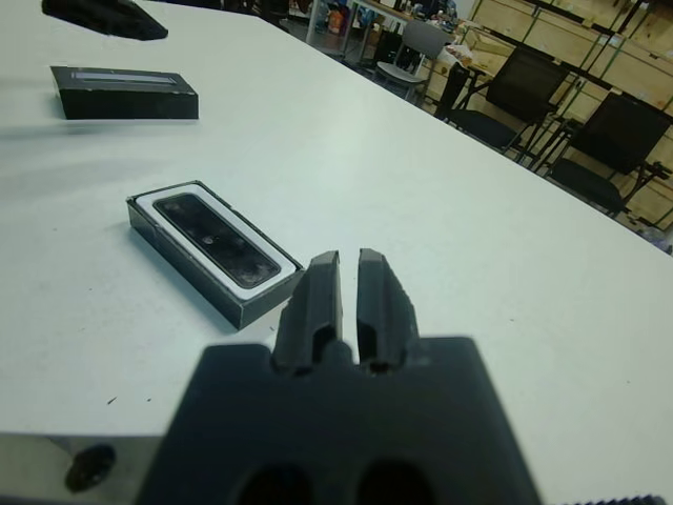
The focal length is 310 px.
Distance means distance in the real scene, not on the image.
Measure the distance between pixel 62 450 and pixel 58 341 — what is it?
0.051 metres

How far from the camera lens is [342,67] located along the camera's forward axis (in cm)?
70.0

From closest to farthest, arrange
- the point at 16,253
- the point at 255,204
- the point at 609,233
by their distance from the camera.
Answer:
the point at 16,253
the point at 255,204
the point at 609,233

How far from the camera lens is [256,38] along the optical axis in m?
0.649

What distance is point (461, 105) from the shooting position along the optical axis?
91.04 inches

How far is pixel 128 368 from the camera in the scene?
0.142m

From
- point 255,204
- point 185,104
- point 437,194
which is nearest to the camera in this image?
point 255,204

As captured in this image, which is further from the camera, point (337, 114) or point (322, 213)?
point (337, 114)

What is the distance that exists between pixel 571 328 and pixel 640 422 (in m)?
0.079

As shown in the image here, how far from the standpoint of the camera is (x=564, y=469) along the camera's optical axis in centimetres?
17.2

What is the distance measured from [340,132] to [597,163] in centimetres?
249.4

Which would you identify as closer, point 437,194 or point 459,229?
point 459,229

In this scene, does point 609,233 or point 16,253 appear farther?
point 609,233

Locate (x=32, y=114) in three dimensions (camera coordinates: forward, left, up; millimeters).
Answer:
(251, 265, 131)

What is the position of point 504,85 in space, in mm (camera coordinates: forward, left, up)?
(2277, -1152, 1352)

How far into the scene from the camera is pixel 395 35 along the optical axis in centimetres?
323.2

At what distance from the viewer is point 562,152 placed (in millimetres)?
2079

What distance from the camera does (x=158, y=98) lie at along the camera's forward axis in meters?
0.291

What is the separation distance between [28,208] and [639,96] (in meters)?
2.894

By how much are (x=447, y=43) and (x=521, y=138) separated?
970mm

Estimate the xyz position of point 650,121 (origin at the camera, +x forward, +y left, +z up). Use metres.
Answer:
(1.809, -1.819, 0.892)

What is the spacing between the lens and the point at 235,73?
0.462 m

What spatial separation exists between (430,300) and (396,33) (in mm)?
3922
